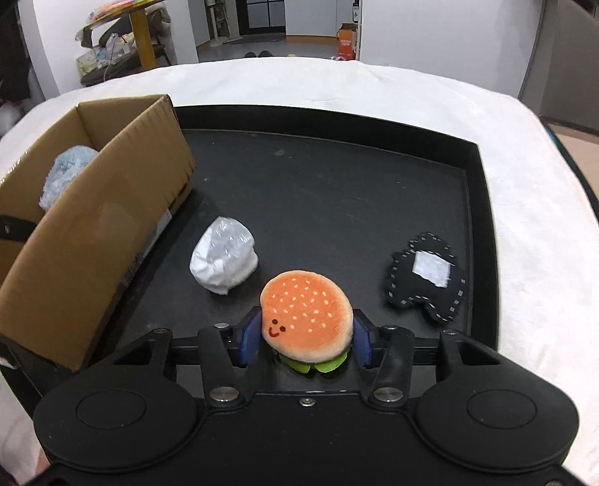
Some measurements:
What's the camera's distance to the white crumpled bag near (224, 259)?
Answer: 16.0 cm
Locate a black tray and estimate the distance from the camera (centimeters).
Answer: (337, 194), 23.1 cm
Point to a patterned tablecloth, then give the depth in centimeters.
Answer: I don't see a patterned tablecloth.
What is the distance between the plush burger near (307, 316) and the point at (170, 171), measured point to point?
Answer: 16.0 cm
